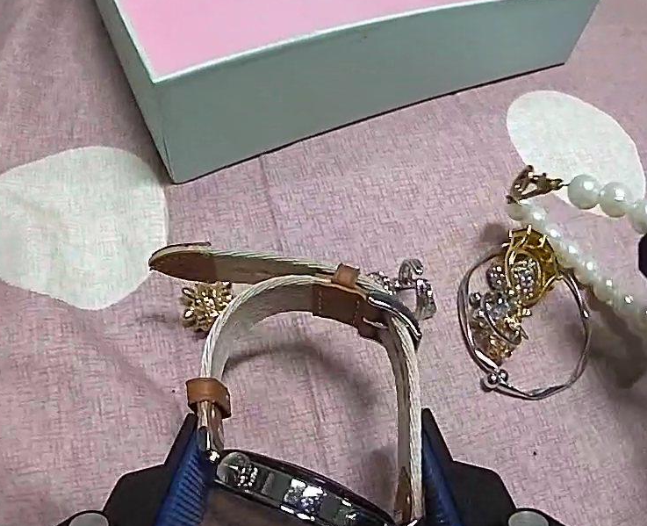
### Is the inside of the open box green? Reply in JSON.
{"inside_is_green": false, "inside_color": "pink"}

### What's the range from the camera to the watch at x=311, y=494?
8.5 cm or so.

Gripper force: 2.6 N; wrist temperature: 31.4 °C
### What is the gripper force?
The gripper force is 2.6 N.

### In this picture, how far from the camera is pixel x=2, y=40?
About 20.2 cm from the camera.

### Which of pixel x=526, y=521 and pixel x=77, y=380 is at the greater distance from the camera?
Pixel x=77, y=380, it's more distant.

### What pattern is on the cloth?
It has large pale rounded spots over a fine crosshatched texture.

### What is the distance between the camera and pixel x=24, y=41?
Roughly 20.2 cm from the viewpoint.

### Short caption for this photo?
Gripper holding a watch near jewelry

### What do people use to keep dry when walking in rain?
An umbrella or raincoat

